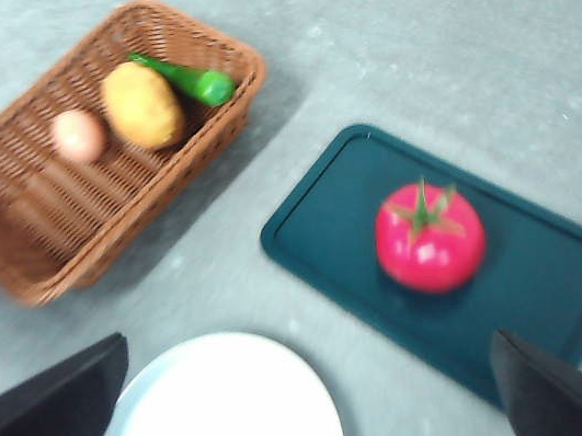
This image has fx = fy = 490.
The dark tray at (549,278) sits 32.2 centimeters from the gripper's fingertips.
Looking down the gripper's axis, the fingertips are behind the glossy red tomato by 21.6 centimeters.
The gripper's remaining advance to be level with the plate at (228,413) is 19.8 centimeters.
